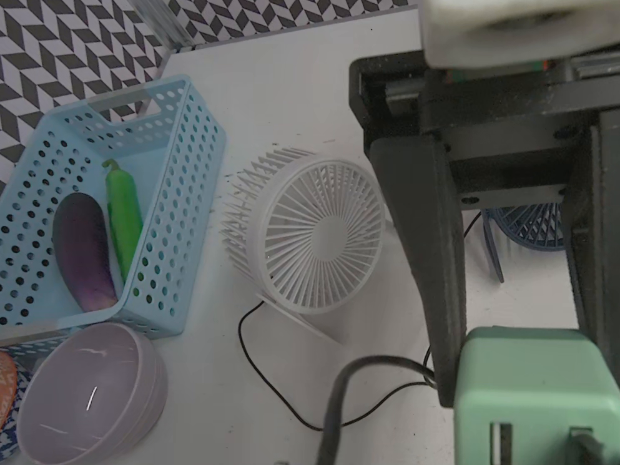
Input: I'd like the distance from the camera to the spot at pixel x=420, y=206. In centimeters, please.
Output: About 11 centimeters.
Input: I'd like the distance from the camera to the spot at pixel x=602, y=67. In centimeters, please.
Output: About 10 centimeters.
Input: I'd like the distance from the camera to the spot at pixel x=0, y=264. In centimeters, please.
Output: About 55 centimeters.
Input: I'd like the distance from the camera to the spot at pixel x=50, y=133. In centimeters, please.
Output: About 63 centimeters.
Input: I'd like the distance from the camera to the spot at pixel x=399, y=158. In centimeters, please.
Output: About 12 centimeters.
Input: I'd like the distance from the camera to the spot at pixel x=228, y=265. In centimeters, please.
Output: About 50 centimeters.
